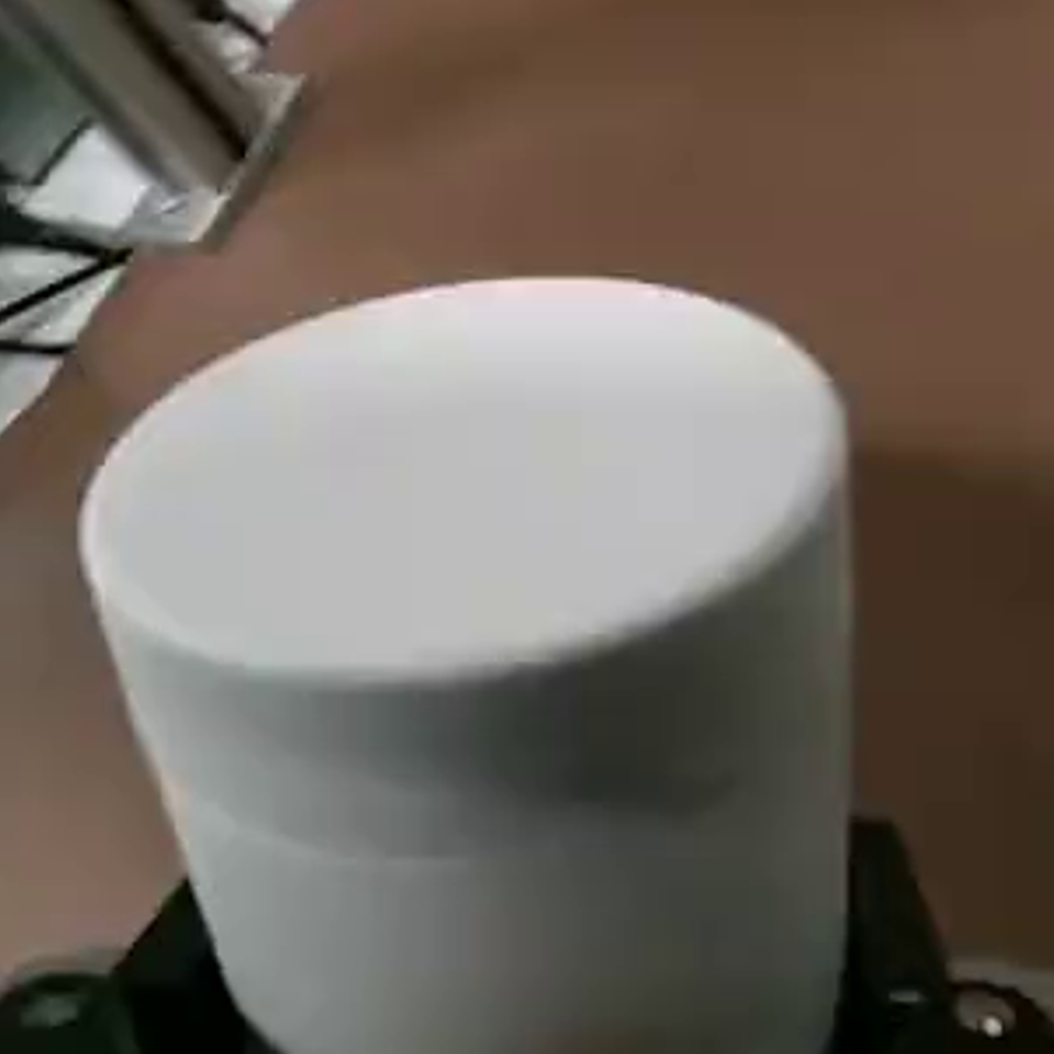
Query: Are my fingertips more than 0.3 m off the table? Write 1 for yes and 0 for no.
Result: 0.
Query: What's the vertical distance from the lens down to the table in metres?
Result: 0.303 m.
